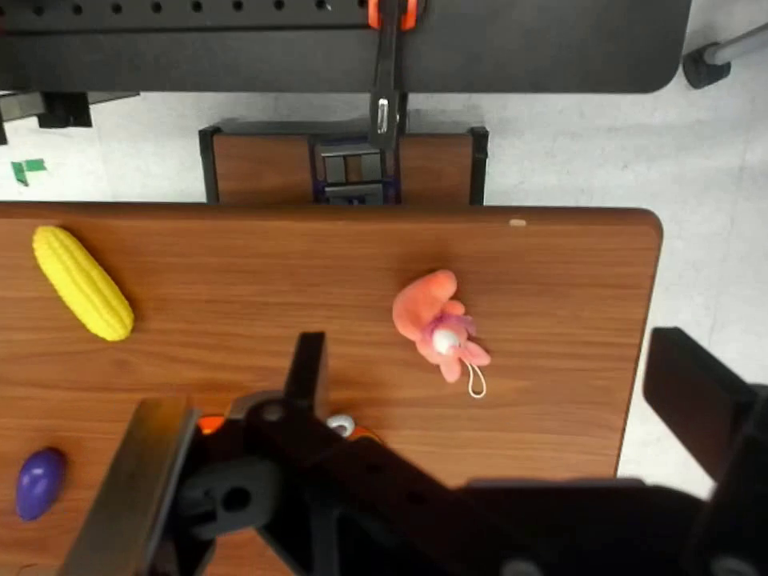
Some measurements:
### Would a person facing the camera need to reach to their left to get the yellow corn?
no

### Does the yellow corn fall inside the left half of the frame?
yes

